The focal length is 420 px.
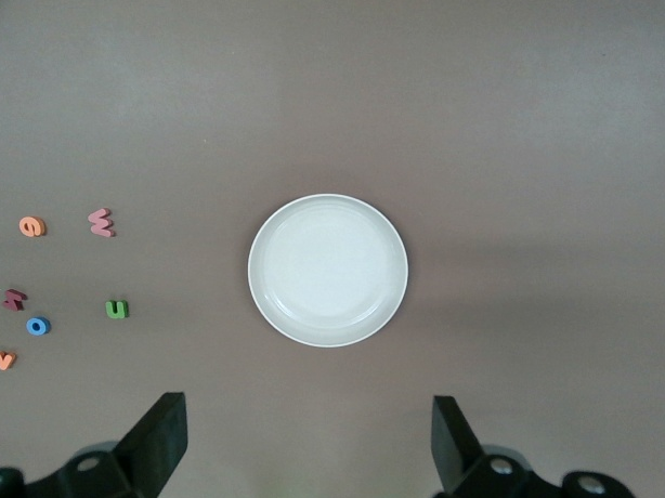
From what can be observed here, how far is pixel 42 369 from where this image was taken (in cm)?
58.4

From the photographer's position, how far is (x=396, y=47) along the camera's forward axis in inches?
18.95

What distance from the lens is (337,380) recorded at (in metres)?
0.581

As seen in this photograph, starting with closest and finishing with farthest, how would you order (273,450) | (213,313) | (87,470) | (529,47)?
(87,470)
(529,47)
(213,313)
(273,450)

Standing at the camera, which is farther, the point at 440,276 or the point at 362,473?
the point at 362,473

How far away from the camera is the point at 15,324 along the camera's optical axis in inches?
22.35

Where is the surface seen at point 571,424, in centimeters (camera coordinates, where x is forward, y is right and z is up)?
(59.0, 34.4, -25.4)

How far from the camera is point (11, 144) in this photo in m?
0.513

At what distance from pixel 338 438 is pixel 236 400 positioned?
15.7 cm

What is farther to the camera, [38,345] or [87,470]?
[38,345]

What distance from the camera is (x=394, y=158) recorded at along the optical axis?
51.0 cm

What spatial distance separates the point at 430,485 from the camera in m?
0.620

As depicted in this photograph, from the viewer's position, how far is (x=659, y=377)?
571 millimetres

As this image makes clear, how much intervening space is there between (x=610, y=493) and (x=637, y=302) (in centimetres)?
57.3

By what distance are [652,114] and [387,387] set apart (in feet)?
1.571

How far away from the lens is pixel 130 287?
1.817 ft

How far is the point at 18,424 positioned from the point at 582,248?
32.22 inches

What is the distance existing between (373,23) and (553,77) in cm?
22.2

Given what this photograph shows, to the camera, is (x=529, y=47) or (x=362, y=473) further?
(x=362, y=473)

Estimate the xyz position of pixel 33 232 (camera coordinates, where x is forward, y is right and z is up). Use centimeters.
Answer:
(52.9, -37.6, 2.1)

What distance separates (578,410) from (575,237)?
255 mm

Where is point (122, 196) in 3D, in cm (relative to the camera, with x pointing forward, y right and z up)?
(52.6, -26.1, 6.6)

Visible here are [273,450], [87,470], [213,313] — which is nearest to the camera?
[87,470]
